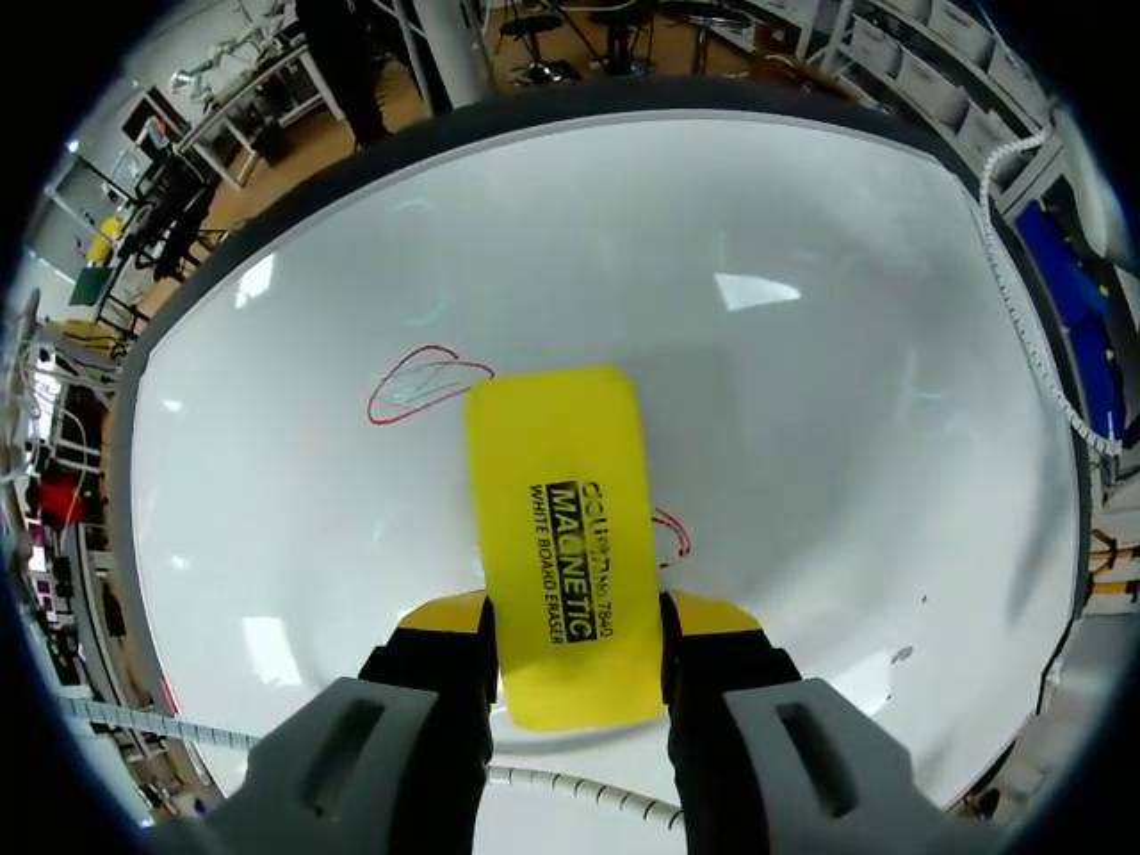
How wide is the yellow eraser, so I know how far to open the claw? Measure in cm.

~4.6 cm

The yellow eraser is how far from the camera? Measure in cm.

~9.6 cm

